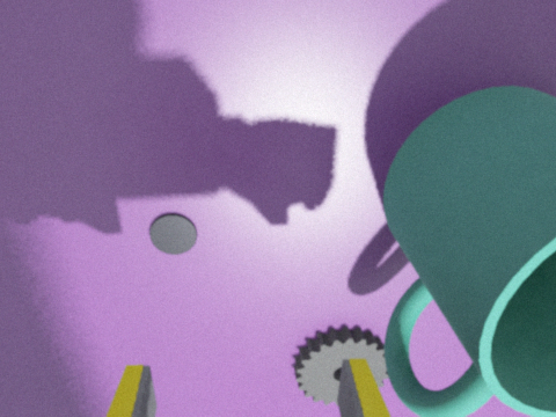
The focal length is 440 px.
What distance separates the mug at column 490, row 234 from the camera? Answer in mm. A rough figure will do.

roughly 119 millimeters

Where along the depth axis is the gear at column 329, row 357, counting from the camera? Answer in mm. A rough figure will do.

roughly 217 millimeters

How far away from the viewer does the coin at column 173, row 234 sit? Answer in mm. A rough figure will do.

roughly 181 millimeters

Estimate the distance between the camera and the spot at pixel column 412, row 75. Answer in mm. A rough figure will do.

roughly 162 millimeters

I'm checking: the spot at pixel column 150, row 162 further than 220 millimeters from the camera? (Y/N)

N

